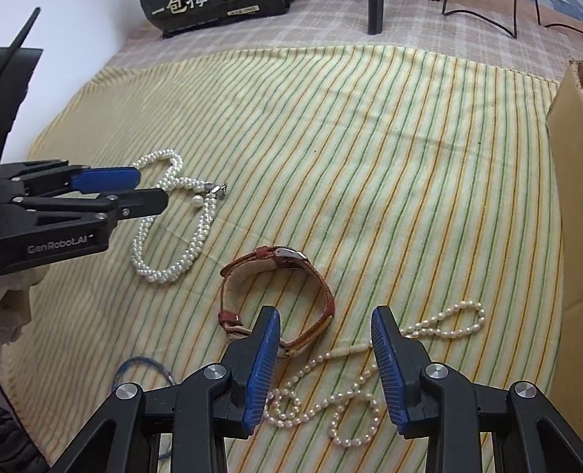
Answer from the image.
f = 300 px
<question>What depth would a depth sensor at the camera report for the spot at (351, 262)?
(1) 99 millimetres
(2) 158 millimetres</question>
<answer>2</answer>
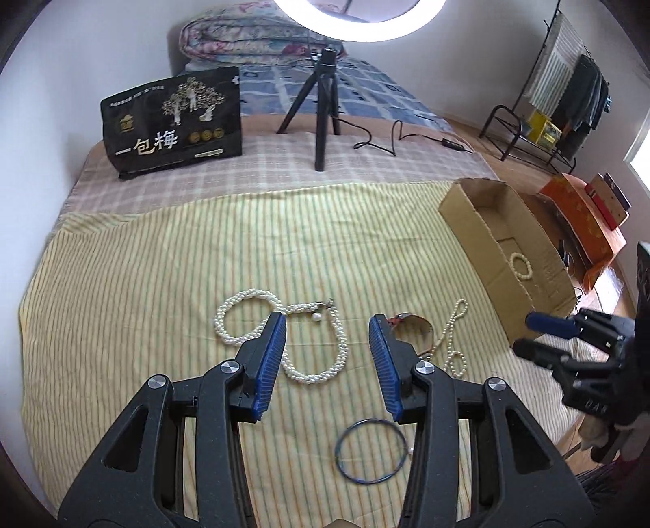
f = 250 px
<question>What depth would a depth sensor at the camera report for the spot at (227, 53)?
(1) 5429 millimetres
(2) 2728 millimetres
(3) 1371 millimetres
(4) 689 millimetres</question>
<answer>4</answer>
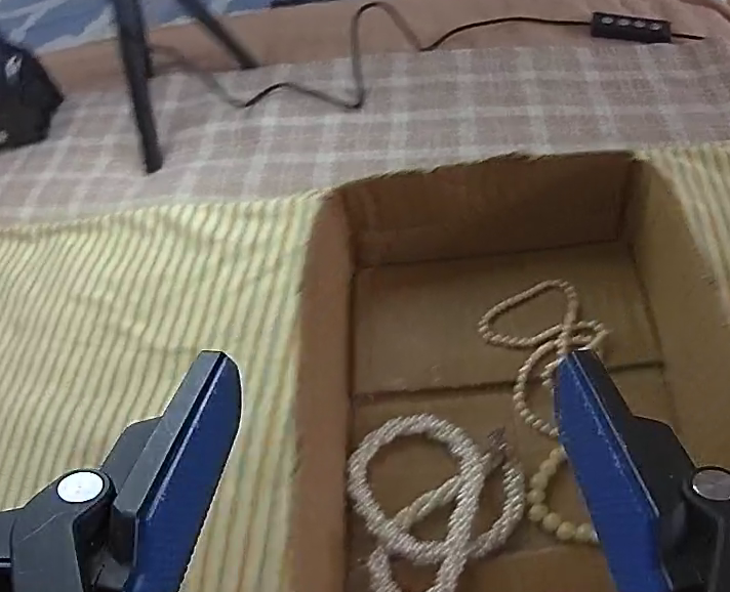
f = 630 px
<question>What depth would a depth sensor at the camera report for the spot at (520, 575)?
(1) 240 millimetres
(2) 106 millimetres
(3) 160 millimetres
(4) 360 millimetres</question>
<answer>1</answer>
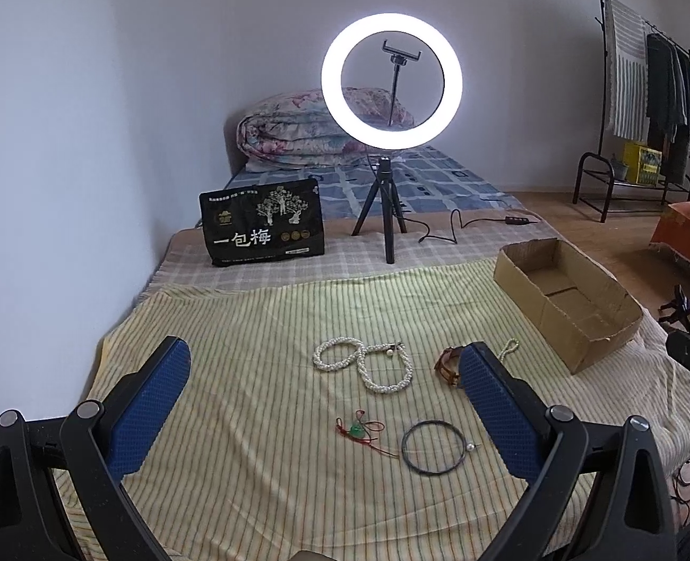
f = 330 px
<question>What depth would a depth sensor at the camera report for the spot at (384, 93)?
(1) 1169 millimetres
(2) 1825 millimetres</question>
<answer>1</answer>
